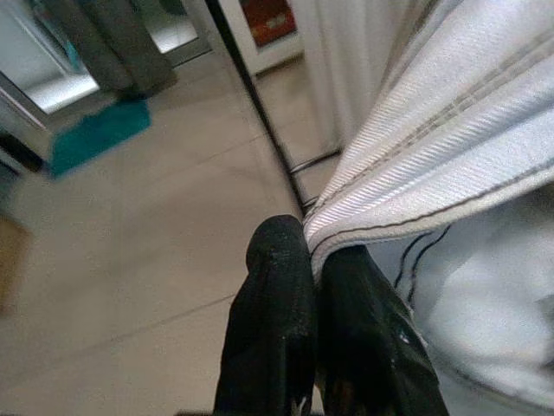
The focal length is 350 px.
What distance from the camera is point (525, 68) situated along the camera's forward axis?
0.065m

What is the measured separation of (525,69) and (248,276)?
0.065 meters

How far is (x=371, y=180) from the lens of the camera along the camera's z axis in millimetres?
76

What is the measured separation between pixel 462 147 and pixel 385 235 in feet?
0.072

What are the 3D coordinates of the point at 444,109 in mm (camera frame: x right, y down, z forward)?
(34, -20, 73)

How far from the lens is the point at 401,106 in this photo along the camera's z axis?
0.271 ft

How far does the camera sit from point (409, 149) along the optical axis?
74 millimetres

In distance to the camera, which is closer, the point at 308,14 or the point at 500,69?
the point at 500,69

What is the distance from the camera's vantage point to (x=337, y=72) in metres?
0.872

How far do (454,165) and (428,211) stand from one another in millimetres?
10

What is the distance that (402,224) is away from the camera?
2.70 inches

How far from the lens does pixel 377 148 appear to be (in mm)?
81

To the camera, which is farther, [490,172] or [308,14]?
[308,14]

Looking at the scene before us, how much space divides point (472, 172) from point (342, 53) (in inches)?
33.16

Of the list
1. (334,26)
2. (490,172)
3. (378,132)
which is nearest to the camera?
(490,172)

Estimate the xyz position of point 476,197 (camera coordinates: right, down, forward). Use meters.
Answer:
(0.035, -0.002, 0.062)

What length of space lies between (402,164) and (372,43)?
78.6cm

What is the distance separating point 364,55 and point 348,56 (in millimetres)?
45

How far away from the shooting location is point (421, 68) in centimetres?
8.4

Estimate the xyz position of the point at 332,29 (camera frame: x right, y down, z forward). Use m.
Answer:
(0.116, -0.399, 0.785)

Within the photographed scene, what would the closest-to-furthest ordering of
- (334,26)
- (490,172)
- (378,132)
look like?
(490,172) < (378,132) < (334,26)

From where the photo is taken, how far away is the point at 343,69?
33.77 inches

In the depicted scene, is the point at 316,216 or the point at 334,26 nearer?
the point at 316,216
